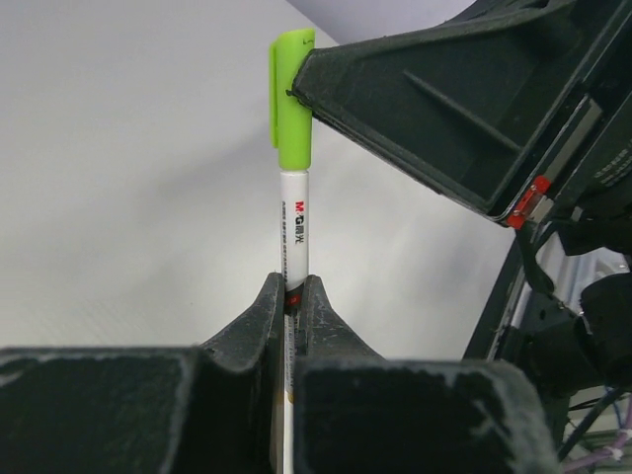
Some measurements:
depth to the spot at pixel (64, 115): 34.5 centimetres
the spot at pixel (434, 305) depth (from camera): 39.8 centimetres
measured depth of the spot at pixel (332, 154): 45.9 centimetres
range to the spot at pixel (166, 141): 37.3 centimetres
measured distance the spot at pixel (166, 141) to the spot at pixel (77, 93): 9.3 centimetres
